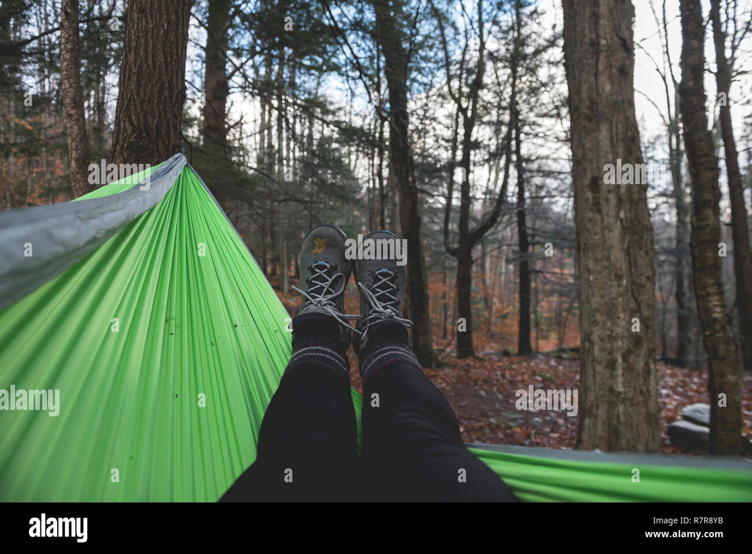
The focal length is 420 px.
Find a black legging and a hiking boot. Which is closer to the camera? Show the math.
Black legging: pixel (387, 447), depth: about 56.4 cm
Hiking boot: pixel (324, 281), depth: about 97.1 cm
Depths: 56.4 < 97.1
Closer: black legging
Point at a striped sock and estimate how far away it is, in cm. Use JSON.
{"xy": [320, 356], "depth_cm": 72.7}
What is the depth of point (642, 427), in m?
0.887
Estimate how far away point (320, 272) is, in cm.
97.4
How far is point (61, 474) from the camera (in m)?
0.471
